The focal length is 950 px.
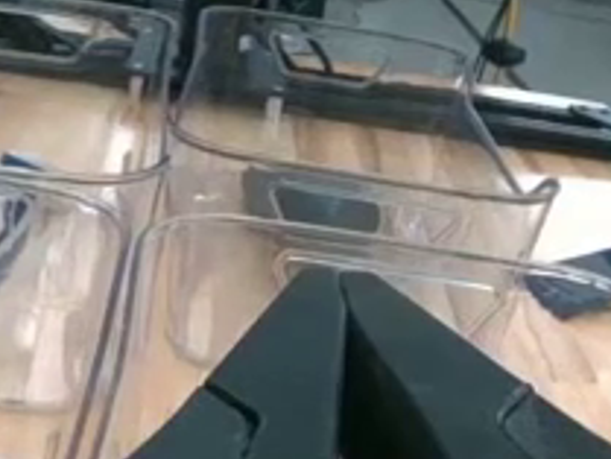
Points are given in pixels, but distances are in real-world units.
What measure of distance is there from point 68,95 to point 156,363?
34.7 centimetres

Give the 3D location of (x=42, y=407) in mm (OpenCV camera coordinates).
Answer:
(-103, 69, 373)

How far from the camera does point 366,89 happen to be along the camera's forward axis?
751mm

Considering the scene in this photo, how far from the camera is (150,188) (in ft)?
1.073

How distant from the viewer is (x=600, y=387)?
47.4cm

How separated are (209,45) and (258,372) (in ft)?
2.204

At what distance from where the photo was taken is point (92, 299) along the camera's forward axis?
1.110ft

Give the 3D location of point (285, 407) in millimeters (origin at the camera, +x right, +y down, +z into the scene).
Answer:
(-2, 13, 72)

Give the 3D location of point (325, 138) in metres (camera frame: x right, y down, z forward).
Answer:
(0.014, -0.070, 0.718)

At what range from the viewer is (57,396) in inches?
14.49

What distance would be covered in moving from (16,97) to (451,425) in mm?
655

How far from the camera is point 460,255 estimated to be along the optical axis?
12.73 inches

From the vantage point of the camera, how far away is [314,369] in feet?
0.261

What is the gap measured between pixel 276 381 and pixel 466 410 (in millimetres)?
15

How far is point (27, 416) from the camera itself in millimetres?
367

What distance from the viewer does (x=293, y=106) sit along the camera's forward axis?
755 mm
